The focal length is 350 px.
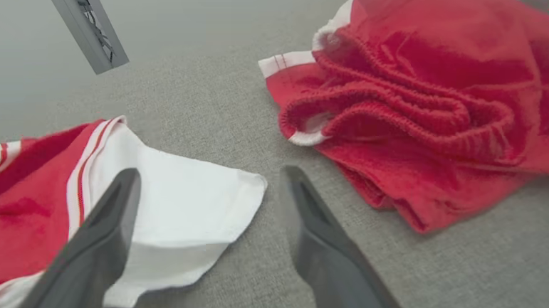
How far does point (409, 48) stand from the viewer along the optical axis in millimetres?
202

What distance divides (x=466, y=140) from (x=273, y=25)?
24.1cm

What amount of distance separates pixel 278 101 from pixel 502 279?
0.143 m

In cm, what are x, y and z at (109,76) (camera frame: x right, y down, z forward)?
(-17.0, -8.1, 34.0)

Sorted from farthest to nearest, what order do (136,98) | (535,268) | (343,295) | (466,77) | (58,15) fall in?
1. (58,15)
2. (136,98)
3. (466,77)
4. (535,268)
5. (343,295)

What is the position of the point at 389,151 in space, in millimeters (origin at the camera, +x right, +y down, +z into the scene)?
(53, -1, 182)

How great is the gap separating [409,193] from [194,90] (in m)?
0.180

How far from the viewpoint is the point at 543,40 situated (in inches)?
6.65

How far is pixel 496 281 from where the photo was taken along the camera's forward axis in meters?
0.150

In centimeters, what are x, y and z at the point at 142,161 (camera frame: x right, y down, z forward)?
(-8.1, 0.5, 20.6)

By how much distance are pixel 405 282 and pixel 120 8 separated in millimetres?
611

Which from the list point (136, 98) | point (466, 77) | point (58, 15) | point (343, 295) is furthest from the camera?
point (58, 15)

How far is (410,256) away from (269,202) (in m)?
0.066

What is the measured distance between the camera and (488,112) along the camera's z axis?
0.162 meters

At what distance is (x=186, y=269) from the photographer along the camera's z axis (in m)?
0.158

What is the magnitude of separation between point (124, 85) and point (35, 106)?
0.335ft

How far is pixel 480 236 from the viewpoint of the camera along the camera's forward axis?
6.38 inches

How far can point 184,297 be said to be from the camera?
0.154m

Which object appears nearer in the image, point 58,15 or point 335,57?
point 335,57

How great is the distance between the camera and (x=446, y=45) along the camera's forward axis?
185mm

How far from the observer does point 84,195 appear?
17.7 cm

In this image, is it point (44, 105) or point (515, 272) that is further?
point (44, 105)

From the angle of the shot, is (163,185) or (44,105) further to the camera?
(44,105)
